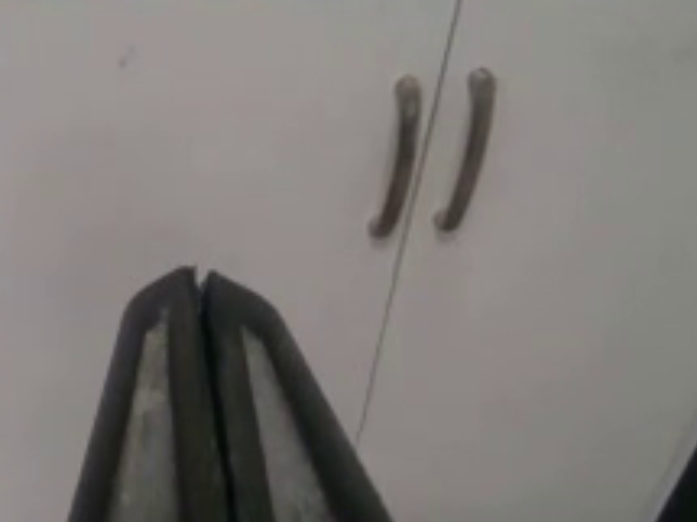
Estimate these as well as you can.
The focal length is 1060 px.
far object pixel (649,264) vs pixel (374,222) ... pixel (649,264)
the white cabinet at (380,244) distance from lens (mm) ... 574
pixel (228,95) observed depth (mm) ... 488
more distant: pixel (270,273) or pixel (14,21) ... pixel (270,273)
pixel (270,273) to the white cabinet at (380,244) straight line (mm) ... 60
